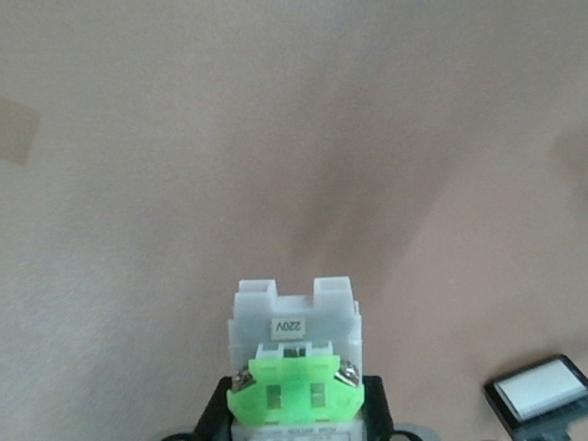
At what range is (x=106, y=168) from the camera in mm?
203

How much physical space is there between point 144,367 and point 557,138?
222 mm

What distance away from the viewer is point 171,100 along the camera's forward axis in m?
0.20

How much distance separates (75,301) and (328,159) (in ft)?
0.41

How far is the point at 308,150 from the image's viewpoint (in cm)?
21.0

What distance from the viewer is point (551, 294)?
24.4 cm

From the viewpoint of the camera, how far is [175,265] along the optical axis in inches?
8.57

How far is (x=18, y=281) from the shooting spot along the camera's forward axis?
212 mm

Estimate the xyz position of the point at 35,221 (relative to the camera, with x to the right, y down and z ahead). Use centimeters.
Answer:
(-10.6, 0.1, 20.6)

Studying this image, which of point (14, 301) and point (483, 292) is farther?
point (483, 292)

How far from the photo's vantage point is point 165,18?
0.19 meters

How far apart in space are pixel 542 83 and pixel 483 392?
0.16 m

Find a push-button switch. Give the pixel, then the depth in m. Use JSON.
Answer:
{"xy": [294, 341], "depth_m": 0.136}

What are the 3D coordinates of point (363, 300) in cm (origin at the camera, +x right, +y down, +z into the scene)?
(3.4, 3.9, 23.2)

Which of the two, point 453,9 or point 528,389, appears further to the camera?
point 528,389

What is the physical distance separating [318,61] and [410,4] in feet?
0.15

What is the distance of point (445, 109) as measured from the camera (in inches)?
8.29

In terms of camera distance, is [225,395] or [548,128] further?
[548,128]
